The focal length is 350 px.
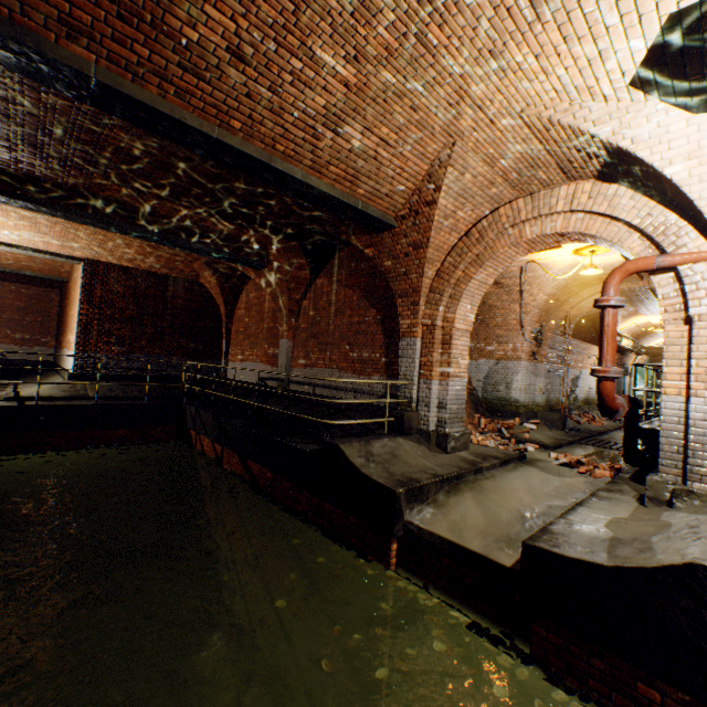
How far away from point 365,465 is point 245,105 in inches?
200

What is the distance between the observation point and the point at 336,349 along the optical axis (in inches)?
378

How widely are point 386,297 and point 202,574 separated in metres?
8.69

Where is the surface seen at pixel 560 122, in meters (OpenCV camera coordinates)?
(2.48, -2.77, 4.23)

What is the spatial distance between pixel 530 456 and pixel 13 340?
914 inches

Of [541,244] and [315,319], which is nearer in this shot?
[541,244]

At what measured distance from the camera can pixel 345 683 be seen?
5.36 m

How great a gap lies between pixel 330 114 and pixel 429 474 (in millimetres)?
5263

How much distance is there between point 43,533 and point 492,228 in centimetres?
1299

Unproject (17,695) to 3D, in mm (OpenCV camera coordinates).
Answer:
(-6483, 6589, 6812)

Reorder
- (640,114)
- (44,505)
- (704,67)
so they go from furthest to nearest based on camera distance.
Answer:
(44,505)
(640,114)
(704,67)

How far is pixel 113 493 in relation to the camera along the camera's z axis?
33.6 ft

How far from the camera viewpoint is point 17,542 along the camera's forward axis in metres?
8.88

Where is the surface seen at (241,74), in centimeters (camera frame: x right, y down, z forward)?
(-121, -301, 382)

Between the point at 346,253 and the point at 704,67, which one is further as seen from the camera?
the point at 346,253

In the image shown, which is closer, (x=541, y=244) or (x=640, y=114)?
(x=640, y=114)

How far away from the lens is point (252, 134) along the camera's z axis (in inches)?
181

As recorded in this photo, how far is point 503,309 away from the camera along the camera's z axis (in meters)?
11.2

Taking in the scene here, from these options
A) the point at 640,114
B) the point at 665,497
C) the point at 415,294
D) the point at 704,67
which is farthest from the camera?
the point at 415,294

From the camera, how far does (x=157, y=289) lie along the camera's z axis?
12914mm

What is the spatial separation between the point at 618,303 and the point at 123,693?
36.3 ft

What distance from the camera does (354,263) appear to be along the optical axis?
30.7 feet

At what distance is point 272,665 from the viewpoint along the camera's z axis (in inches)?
266
